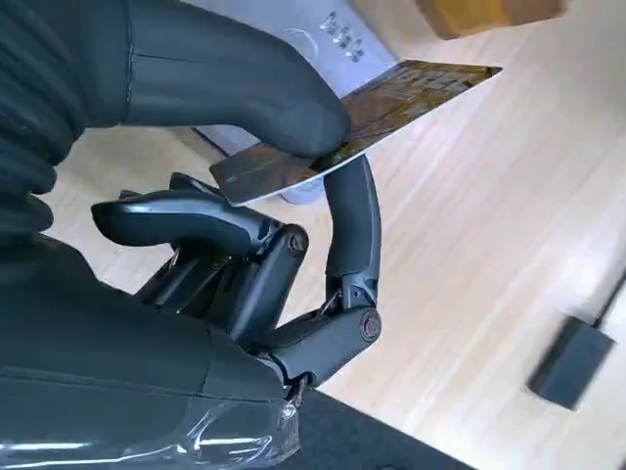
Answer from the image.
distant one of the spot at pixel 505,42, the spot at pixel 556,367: The spot at pixel 556,367
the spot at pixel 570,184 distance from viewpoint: 29.0 cm
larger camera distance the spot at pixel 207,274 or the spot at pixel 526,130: The spot at pixel 526,130
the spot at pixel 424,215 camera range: 26.2 cm
